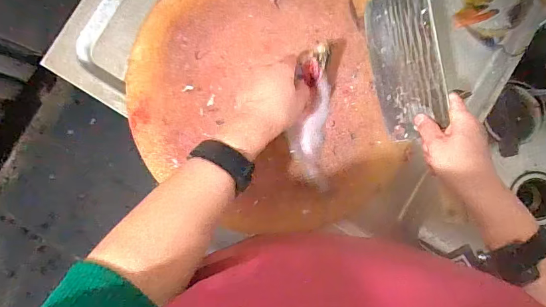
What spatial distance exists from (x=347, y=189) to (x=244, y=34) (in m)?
0.267

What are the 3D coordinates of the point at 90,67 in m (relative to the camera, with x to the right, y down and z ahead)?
(-0.283, -0.135, 0.620)

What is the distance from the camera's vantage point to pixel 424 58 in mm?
436

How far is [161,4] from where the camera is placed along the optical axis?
1.831 feet

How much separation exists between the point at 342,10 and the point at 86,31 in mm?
399

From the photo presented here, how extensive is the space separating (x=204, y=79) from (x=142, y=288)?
0.324 m

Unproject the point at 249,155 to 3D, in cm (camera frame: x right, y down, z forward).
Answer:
(-2.3, 0.2, 38.9)

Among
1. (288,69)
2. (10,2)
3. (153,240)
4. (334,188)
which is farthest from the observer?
(10,2)

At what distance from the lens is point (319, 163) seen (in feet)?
1.694

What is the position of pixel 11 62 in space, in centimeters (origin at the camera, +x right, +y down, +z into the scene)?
(-79.4, -28.0, 124.0)

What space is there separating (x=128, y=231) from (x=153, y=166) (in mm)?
231

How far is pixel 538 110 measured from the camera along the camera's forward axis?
2.304 ft

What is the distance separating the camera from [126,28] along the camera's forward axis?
630mm

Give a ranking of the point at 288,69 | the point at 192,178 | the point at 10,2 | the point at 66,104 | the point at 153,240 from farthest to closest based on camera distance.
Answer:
the point at 66,104
the point at 10,2
the point at 288,69
the point at 192,178
the point at 153,240

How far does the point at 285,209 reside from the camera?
1.714 feet

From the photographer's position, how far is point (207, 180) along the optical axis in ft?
1.192

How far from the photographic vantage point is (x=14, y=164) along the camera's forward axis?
146.8 centimetres

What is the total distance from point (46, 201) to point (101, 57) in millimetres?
1109

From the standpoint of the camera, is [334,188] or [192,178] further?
[334,188]

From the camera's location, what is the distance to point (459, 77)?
1.800 ft

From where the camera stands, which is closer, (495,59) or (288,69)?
(288,69)

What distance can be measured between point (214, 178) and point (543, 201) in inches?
29.64
